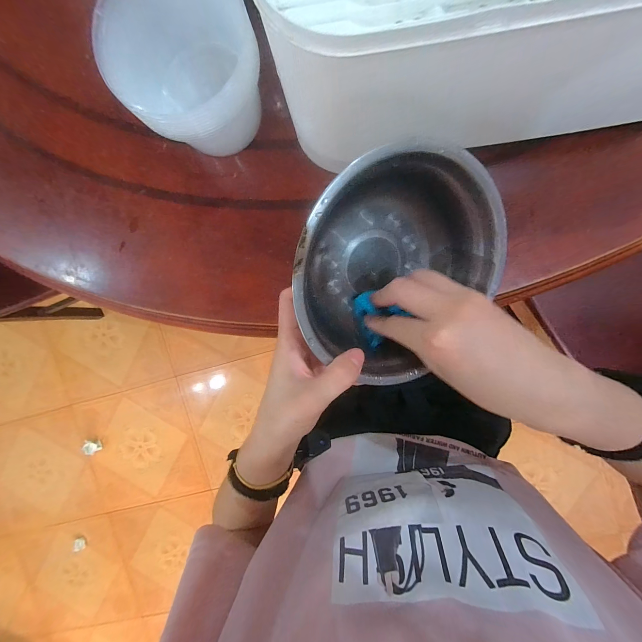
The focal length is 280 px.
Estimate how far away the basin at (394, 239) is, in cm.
21.7
